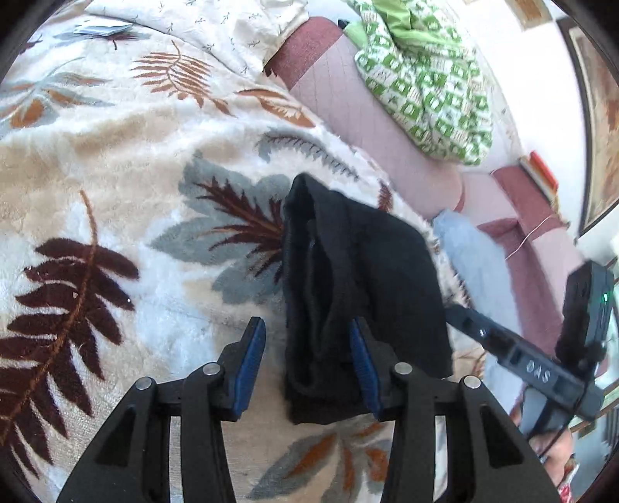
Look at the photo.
As far as I can tell, the spot at pixel (293, 353) is 121 mm from the camera.
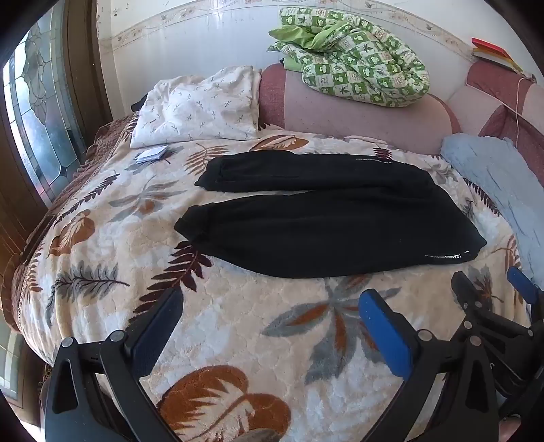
As far as I can tell, the spot at pixel (417, 204) is 308 mm from the camera.
